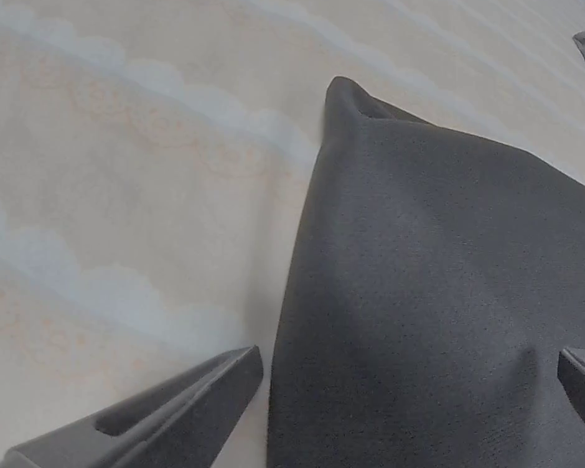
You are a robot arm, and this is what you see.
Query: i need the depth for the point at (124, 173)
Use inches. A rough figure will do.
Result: 4 inches
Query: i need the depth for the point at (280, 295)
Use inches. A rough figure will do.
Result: 4 inches
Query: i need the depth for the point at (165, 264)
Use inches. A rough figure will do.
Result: 4 inches
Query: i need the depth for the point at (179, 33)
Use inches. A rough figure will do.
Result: 5 inches
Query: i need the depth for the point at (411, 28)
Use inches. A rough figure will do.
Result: 7 inches
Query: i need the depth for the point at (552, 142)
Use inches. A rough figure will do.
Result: 7 inches
